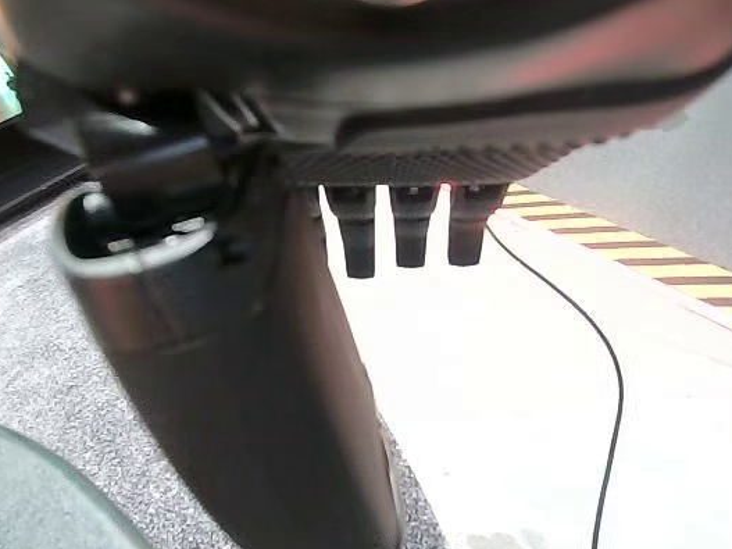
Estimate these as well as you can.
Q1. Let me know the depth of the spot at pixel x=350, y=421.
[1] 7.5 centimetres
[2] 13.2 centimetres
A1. 1

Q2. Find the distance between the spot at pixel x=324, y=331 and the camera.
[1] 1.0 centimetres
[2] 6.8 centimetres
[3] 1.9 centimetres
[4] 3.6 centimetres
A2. 2

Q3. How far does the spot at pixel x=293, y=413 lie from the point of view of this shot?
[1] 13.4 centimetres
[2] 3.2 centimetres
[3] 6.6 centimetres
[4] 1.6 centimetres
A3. 3

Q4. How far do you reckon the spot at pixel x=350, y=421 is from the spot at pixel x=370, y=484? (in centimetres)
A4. 1.8 centimetres

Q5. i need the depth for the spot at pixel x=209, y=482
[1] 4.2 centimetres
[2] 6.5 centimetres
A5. 2

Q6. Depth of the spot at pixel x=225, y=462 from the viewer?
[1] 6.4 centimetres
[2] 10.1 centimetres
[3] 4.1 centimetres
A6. 1

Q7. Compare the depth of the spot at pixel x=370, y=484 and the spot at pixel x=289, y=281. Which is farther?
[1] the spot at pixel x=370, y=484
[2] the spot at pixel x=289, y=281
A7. 1

